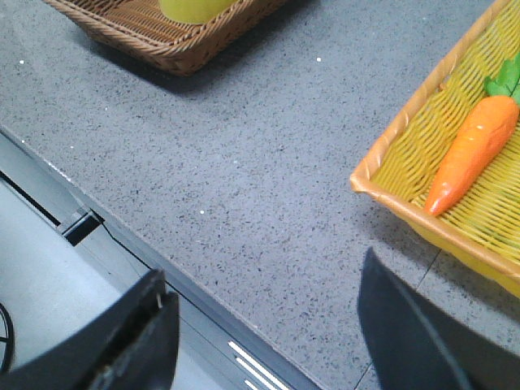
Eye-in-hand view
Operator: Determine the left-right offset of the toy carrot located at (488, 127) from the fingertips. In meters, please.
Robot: Maybe 0.187 m right.
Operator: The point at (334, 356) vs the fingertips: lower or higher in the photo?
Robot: The point at (334, 356) is lower in the photo.
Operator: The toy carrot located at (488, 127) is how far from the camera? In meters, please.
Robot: The toy carrot located at (488, 127) sits about 0.335 m away.
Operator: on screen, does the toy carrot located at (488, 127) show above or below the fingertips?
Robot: In the image, the toy carrot located at (488, 127) is above the fingertips.
